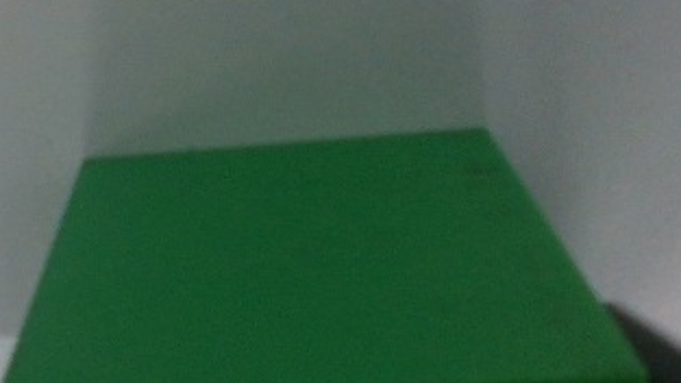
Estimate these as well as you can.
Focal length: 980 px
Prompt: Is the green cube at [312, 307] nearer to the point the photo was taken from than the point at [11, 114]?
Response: Yes.

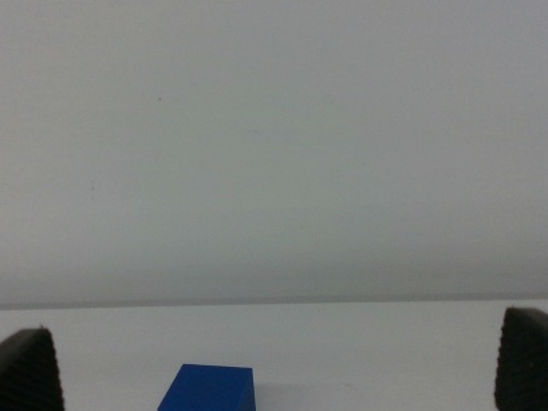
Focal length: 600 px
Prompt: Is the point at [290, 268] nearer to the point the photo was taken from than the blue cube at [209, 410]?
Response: No.

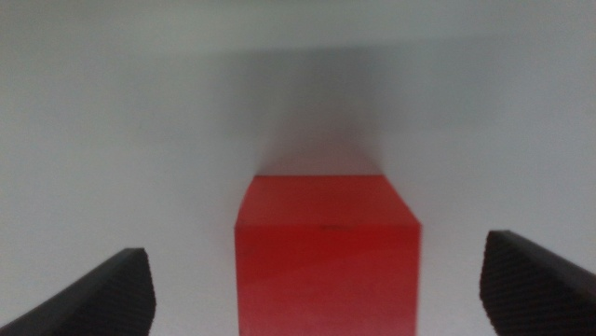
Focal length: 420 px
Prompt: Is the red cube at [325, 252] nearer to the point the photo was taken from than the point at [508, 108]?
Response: Yes.

